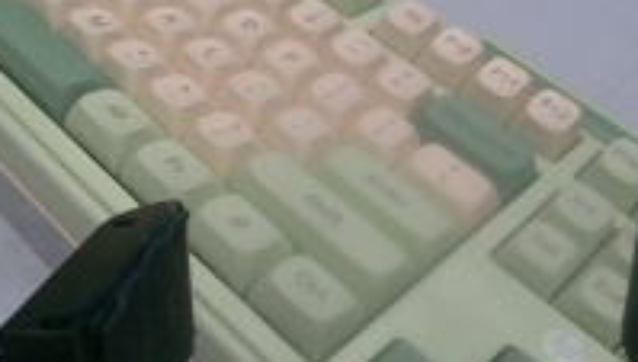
> Is it the spot at (373, 200) or the spot at (200, 33) that's closer to the camera?
spot at (373, 200)
> distance camera the spot at (258, 219)
Use millimeters. Roughly is fine. Digits only.
165
> the depth at the spot at (585, 305)? Use millimeters. Roughly is fine. Digits only.
166
> What is the distance between the spot at (585, 305) and the spot at (200, 33), measured point to point? Use millimeters. Roughly is fine. Digits only.
135
> the camera and the spot at (43, 213) more than 400 mm apart? (Y/N)
N.
> Find the depth of the spot at (84, 104). Use millimeters. Roughly is fine. Digits only.
182
> How far does the camera sit from the spot at (575, 209)? Use millimeters. Roughly is fine. Digits only.
183
